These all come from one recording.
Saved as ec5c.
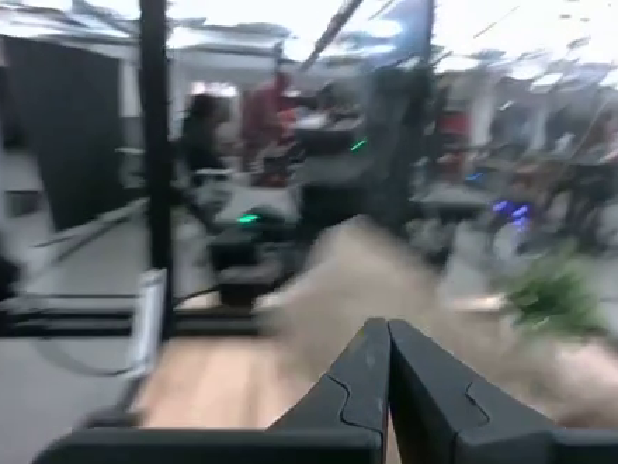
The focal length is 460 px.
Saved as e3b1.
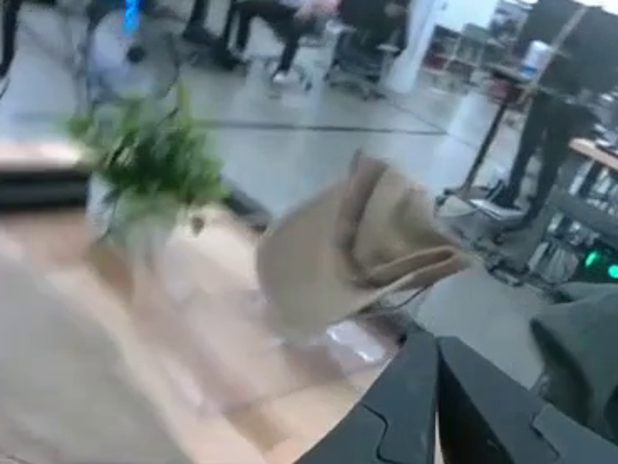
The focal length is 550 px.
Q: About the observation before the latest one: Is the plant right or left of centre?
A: right
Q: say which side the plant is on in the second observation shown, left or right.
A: left
